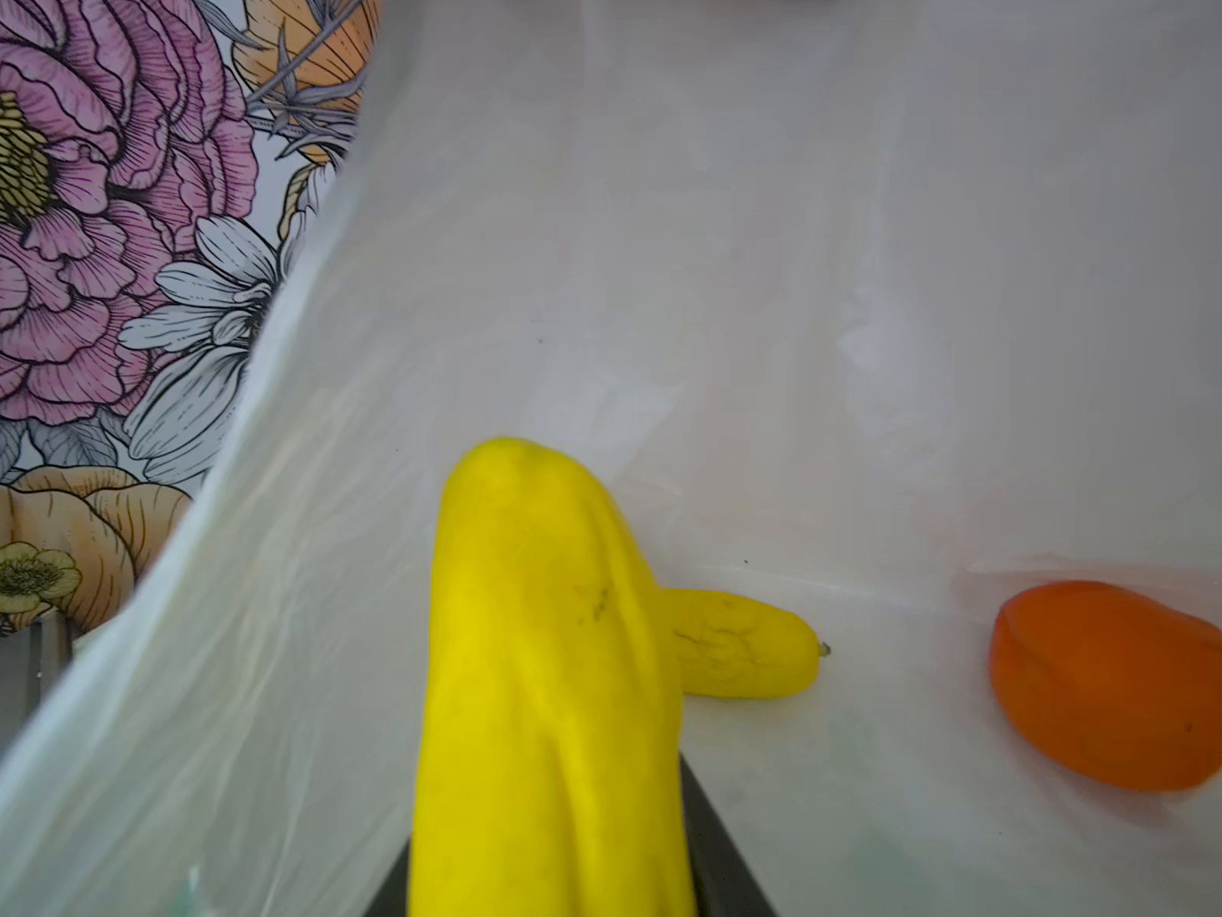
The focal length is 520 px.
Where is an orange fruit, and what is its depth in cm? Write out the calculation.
Position in the image: (1107, 681)
Opposite edges: (1086, 776), (1138, 594)
Size in the image = √((1138 − 1086)² + (776 − 594)²) = 189 px
True size ≈ 7.8 cm
Distance from the camera = focal length × true size ÷ size in the image = 520 × 7.8 ÷ 189 = 21.5 cm
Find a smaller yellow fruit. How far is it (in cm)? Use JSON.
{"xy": [742, 647], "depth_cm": 26.3}
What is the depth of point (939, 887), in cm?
20.3
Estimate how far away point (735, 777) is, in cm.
24.5
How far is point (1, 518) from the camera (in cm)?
39.5
